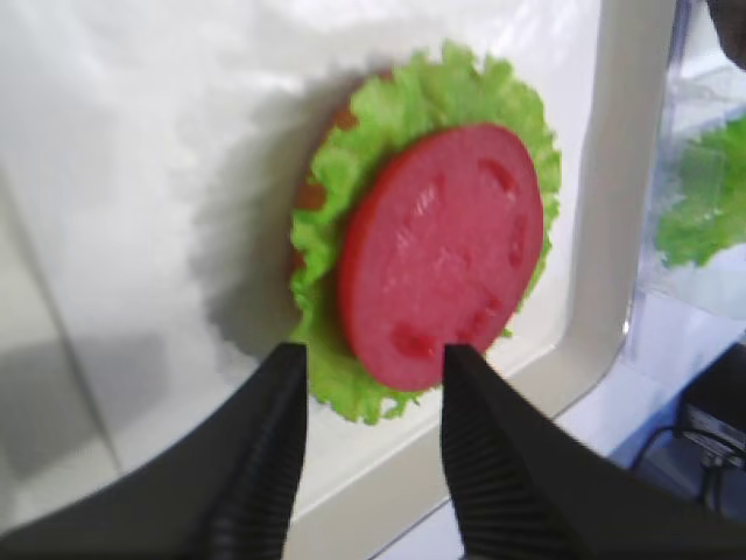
Centering the tool tip on the tomato slice located at column 444, row 238 calls for a sideways translation of 0.8 inches to the right.
To be aimed dead at the tomato slice located at column 444, row 238, I should move in my camera view up.
Depth-wise, along the approach, the tomato slice located at column 444, row 238 lies in front of the fingers by 2.0 inches.
